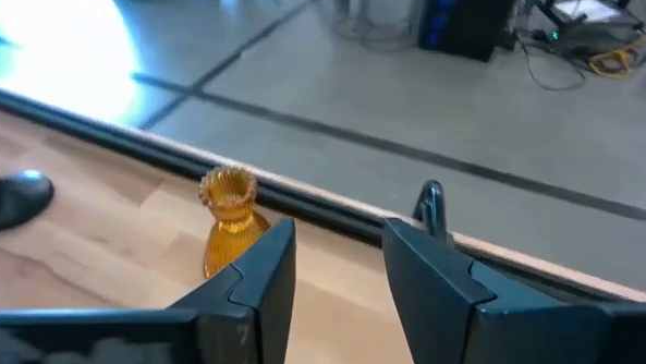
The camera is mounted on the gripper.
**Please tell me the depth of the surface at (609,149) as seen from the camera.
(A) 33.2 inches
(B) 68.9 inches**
(B)

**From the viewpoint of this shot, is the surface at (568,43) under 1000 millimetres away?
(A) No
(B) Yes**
(A)

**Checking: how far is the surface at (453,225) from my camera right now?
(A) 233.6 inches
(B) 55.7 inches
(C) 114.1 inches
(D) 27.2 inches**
(B)

